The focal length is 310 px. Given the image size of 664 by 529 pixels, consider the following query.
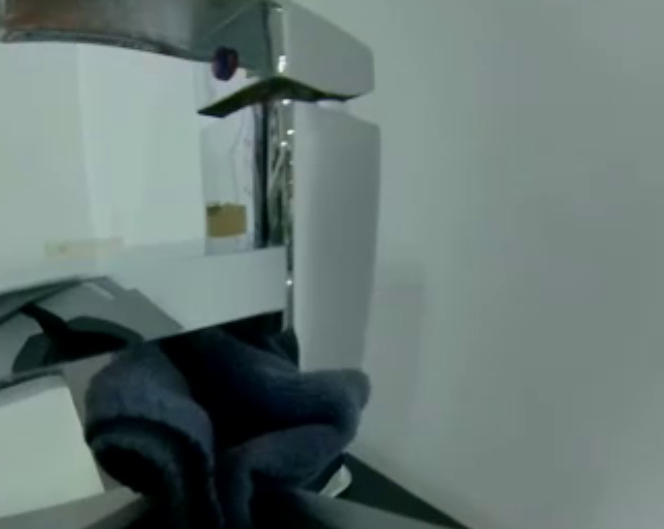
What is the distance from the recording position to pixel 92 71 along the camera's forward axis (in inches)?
14.35

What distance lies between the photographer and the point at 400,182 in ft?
0.47

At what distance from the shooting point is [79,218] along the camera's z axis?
1.423 feet

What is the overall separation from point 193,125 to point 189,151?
0.89 inches

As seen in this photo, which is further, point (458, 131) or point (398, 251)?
point (398, 251)

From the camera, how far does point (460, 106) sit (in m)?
0.12

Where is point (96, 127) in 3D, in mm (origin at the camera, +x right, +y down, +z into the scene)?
(-332, -232, 378)

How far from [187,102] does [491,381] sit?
0.28 metres

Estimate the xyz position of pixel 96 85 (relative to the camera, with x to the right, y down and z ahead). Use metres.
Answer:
(-0.317, -0.291, 0.359)

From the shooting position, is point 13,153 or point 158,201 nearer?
point 158,201

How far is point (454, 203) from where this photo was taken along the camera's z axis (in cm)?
13.2

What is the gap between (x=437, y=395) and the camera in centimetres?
14.0

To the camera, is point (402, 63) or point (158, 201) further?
point (158, 201)

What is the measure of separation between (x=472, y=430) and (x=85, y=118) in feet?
2.06

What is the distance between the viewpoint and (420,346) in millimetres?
144

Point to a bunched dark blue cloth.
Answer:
(228,414)

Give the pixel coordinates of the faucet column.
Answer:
(317,203)

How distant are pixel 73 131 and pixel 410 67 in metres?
0.56

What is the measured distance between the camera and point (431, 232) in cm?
13.8
